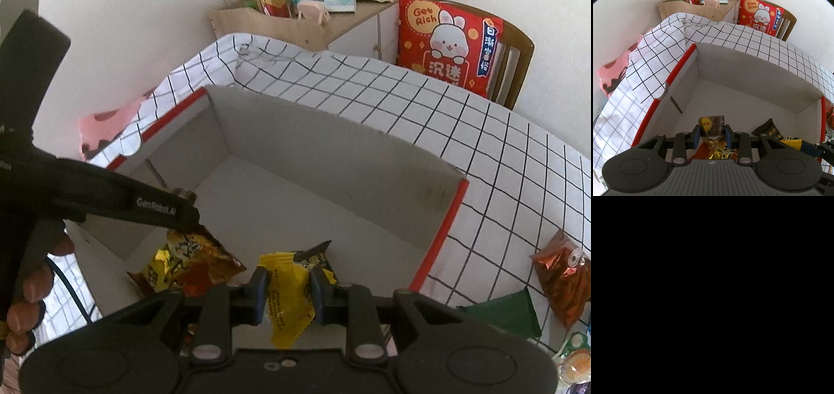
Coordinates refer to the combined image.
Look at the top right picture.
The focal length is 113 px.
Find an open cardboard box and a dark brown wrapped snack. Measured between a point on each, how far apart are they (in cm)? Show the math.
Open cardboard box: pixel (758, 84), depth ≈ 21.6 cm
Dark brown wrapped snack: pixel (712, 125), depth ≈ 13.2 cm
Gap in the image plane ≈ 11.3 cm
Depth gap = 21.6 - 13.2 = 8.4 cm
Distance = √(gap in the image plane² + depth gap²) = √(11.3² + 8.4²) = 14.1 cm
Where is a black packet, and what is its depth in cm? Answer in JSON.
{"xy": [768, 131], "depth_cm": 19.4}
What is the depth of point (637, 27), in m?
0.349
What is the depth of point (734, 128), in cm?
22.6
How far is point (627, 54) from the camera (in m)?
0.332
